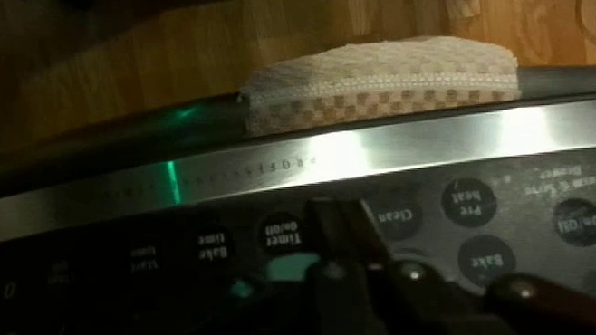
Operator: What's the as-the-crow-flies distance from the towel @ 386,84 to the Clean button @ 395,218 in inches?
Robot: ~6.5 inches
Operator: What's the as-the-crow-flies distance from point 400,88 to point 466,32 in inches?
Robot: ~30.6 inches
Operator: What's the as-the-crow-flies distance from point 186,31 to point 64,102 in inches?
Robot: ~9.5 inches
